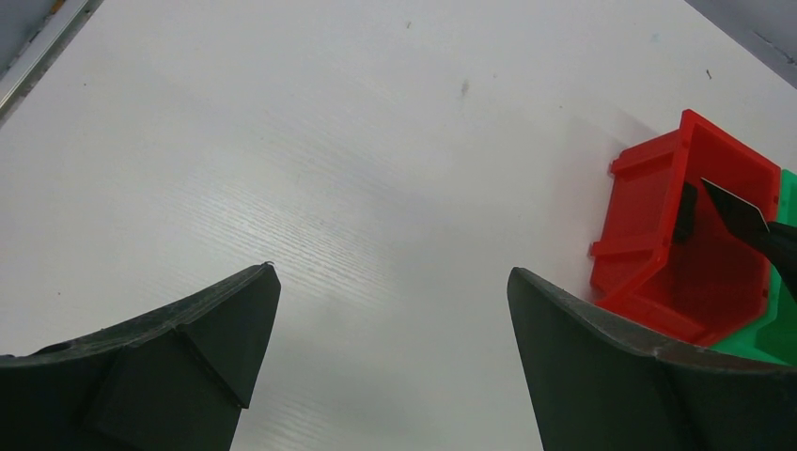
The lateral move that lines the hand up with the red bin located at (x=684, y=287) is 28.2 centimeters right.
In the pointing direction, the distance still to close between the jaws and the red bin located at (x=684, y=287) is 13.1 centimeters.
